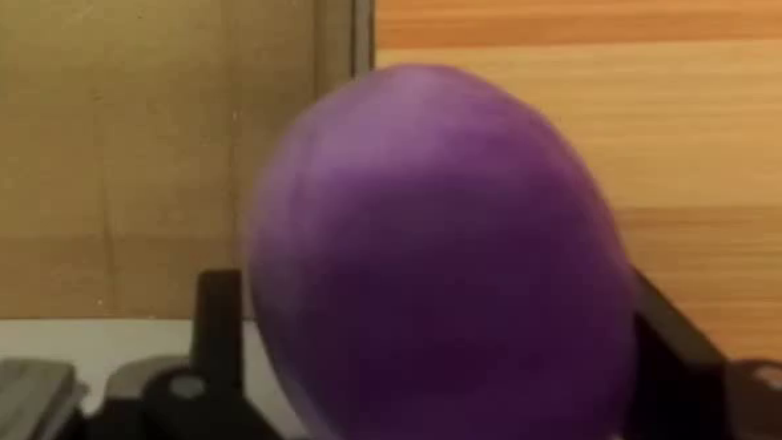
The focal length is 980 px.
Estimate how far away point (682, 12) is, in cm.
17.8
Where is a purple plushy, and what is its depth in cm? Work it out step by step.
Position in the image: (439, 269)
Edges: (271, 358), (613, 224)
Size in the image = √((613 − 271)² + (358 − 224)²) = 367 px
Physical size ≈ 5.4 cm
Depth = focal length × physical size ÷ size in the image = 980 × 5.4 ÷ 367 = 14.4 cm
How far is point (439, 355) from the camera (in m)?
0.140
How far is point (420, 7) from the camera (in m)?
0.182
